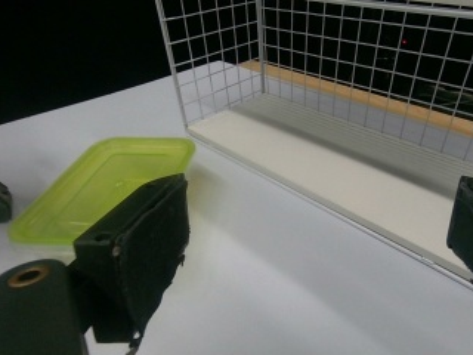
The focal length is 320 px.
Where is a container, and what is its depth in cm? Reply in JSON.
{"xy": [99, 185], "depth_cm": 31.1}
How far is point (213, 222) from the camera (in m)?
0.31
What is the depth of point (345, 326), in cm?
22.6
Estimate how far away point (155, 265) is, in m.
0.07
